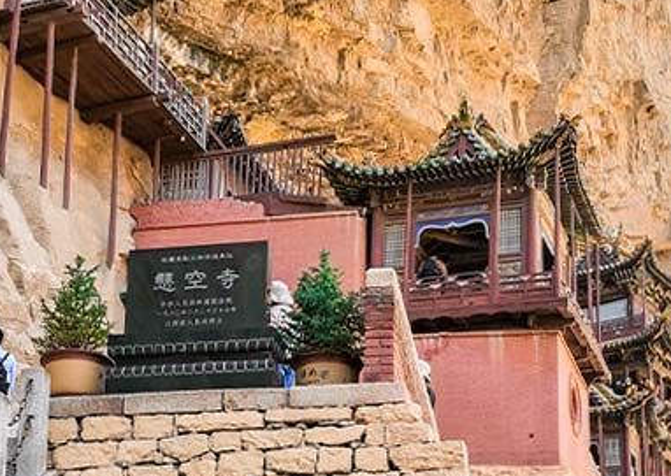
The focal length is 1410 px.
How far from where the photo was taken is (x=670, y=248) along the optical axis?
1565 inches

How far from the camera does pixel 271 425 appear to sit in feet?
29.8

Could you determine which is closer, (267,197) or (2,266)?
(2,266)

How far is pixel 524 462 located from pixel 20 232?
7.30m

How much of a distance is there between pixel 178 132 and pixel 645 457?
1168cm

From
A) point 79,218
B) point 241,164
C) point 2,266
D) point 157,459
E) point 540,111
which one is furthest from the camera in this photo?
point 540,111

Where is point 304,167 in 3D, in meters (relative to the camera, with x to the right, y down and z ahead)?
(-0.60, -1.37, 27.61)

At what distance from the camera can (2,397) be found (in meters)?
8.30

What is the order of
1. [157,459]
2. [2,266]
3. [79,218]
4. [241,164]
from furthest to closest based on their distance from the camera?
1. [241,164]
2. [79,218]
3. [2,266]
4. [157,459]

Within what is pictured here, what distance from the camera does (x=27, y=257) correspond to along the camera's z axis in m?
18.4

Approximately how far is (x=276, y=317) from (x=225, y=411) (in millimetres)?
2879

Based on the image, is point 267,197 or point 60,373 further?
point 267,197

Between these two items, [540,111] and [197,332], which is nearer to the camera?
[197,332]

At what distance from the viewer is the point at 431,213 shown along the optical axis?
20.3 meters

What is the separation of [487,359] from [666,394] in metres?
18.7

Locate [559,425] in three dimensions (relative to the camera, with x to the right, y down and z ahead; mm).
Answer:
(2686, 2253, 16765)

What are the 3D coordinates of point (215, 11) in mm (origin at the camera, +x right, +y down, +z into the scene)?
(-2358, -4446, 27992)

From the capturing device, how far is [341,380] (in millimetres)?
9864

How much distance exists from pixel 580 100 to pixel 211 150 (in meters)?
13.0

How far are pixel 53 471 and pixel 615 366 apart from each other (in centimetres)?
2485

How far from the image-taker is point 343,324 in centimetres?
1006

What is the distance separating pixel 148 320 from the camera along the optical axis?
387 inches

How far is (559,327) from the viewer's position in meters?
18.1
